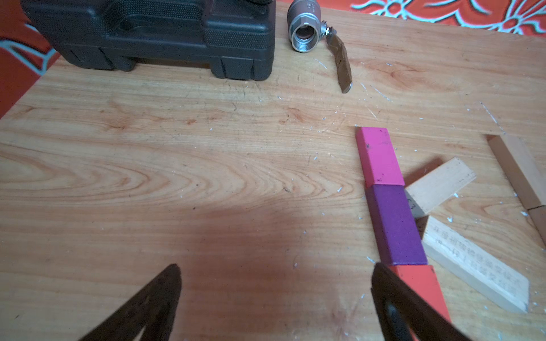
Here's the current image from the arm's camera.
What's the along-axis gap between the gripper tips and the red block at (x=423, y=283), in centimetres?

2.2 cm

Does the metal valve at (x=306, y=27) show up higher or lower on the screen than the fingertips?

higher

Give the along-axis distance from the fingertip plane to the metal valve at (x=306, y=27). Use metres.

0.249 m

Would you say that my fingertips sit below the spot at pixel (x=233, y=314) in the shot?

no

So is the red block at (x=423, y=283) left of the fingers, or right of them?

right

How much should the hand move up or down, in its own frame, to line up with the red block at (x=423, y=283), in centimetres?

4.2 cm down

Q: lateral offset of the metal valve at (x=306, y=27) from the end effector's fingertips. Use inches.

1.6 in right

